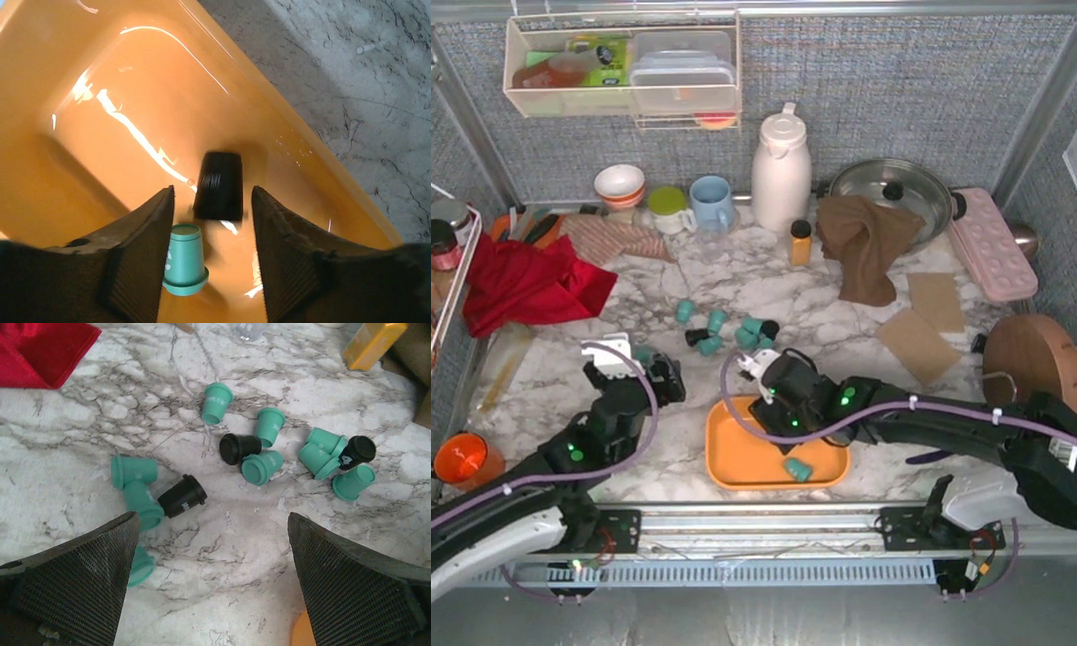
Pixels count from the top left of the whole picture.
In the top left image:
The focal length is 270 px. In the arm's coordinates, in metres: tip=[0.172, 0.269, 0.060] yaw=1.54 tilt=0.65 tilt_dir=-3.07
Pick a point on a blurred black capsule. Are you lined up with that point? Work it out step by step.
Blurred black capsule: at (219, 185)
Where the gripper would land if lowered vertically: (210, 184)
Gap right in the image ~ 0.005 m
Gap up in the image ~ -0.001 m
Image right, in the arm's axes = (cos(yaw), sin(yaw)) = (cos(1.54), sin(1.54)) = (0.031, 1.000)
Image up, in the arm's axes = (-sin(yaw), cos(yaw)) = (-1.000, 0.031)
Move = gap right * image right + gap up * image up = 0.005 * (0.031, 1.000) + (-0.001) * (-1.000, 0.031) = (0.001, 0.005) m
New position = tip + move = (0.172, 0.269) + (0.001, 0.005) = (0.173, 0.274) m
Distance to move = sqrt(0.001**2 + 0.005**2) = 0.005 m
Lined up (within 0.02 m)? 0.005 < 0.02, so yes
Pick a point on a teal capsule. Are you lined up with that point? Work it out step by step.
Teal capsule: at (183, 258)
Where the gripper would land if lowered vertically: (210, 184)
Gap right in the image ~ -0.020 m
Gap up in the image ~ -0.057 m
Image right, in the arm's axes = (cos(yaw), sin(yaw)) = (cos(1.54), sin(1.54)) = (0.031, 1.000)
Image up, in the arm's axes = (-sin(yaw), cos(yaw)) = (-1.000, 0.031)
Move = gap right * image right + gap up * image up = -0.020 * (0.031, 1.000) + (-0.057) * (-1.000, 0.031) = (0.056, -0.022) m
New position = tip + move = (0.172, 0.269) + (0.056, -0.022) = (0.228, 0.247) m
Distance to move = sqrt(0.056**2 + (-0.022)**2) = 0.060 m
Lined up (within 0.02 m)? 0.060 >= 0.02, so no
